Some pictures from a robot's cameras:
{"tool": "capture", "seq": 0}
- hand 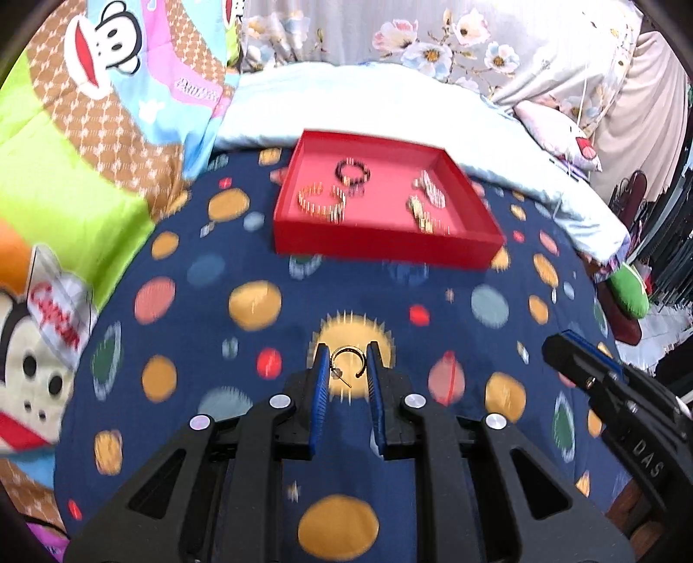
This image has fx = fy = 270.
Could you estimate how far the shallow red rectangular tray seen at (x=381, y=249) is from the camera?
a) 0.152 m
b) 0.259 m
b
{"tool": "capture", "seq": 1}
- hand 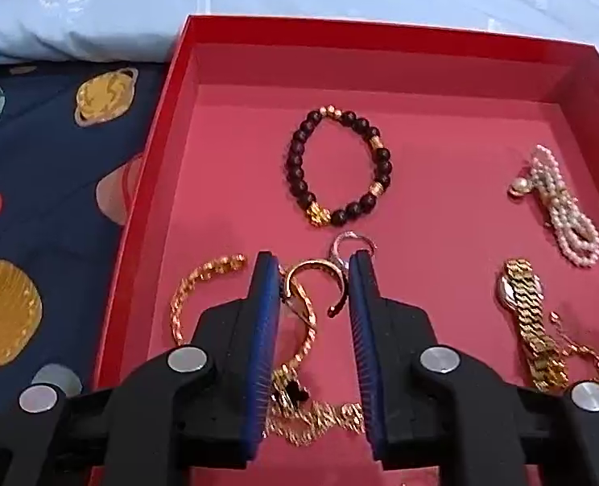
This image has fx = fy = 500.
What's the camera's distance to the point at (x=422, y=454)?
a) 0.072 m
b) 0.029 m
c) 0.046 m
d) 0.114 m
a
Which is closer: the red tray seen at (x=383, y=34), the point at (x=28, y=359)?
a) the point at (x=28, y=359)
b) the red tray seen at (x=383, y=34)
a
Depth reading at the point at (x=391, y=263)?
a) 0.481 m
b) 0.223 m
b
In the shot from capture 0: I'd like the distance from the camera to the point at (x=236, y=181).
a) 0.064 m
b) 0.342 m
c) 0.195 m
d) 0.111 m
b
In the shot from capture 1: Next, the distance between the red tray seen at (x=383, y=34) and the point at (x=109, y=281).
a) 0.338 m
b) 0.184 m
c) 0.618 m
b
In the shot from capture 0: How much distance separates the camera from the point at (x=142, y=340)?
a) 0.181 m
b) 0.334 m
a
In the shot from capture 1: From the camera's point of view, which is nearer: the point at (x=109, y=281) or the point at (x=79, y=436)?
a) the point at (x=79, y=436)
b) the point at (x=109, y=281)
a
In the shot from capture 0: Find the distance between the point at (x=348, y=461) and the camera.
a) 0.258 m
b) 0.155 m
b
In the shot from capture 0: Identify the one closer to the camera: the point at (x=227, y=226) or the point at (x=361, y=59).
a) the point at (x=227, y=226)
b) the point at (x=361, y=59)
a
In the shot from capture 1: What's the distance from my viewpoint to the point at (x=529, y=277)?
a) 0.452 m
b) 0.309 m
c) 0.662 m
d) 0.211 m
d
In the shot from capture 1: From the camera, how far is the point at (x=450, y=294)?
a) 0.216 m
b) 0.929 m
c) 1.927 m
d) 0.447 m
a
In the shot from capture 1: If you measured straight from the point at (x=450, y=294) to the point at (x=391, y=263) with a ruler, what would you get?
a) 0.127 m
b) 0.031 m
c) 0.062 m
b
